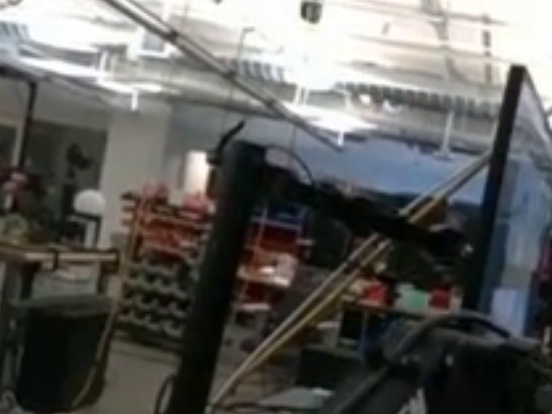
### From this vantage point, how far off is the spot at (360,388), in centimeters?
43.5 cm

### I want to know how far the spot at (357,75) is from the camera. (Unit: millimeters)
5000 mm

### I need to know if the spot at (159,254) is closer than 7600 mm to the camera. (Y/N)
Y

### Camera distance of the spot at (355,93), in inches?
198.7 in

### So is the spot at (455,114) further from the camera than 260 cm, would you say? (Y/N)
Y

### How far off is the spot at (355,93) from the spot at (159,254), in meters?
1.450 m

